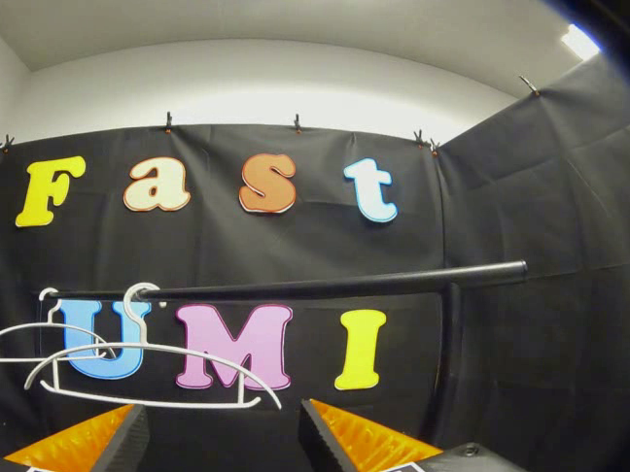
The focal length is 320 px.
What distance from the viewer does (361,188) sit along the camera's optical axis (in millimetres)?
1189

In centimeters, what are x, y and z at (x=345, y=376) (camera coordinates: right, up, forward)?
(12.0, -47.5, 86.5)

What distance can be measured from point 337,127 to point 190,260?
99.7cm

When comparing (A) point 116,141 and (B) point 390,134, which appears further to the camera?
(B) point 390,134

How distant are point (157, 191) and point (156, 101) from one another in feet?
1.926

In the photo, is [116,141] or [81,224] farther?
[116,141]

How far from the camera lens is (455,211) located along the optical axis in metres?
1.263

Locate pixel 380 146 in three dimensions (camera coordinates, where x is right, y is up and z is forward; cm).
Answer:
(32.1, 46.0, 135.8)

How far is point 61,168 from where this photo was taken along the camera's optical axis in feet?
2.748

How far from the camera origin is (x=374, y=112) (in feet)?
5.183

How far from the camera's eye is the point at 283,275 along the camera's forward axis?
0.950 meters

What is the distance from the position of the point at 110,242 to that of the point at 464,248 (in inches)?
51.10

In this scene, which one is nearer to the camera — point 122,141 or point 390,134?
point 122,141

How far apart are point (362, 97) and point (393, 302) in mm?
1301

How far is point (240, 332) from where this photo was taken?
0.825 meters

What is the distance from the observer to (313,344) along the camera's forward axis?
878mm

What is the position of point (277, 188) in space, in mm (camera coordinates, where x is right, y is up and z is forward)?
(-126, 188, 1077)

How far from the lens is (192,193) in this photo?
98.1 cm

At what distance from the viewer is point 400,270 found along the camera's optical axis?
1.083 meters

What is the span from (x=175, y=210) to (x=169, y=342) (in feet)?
1.592

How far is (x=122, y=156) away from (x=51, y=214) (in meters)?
0.362
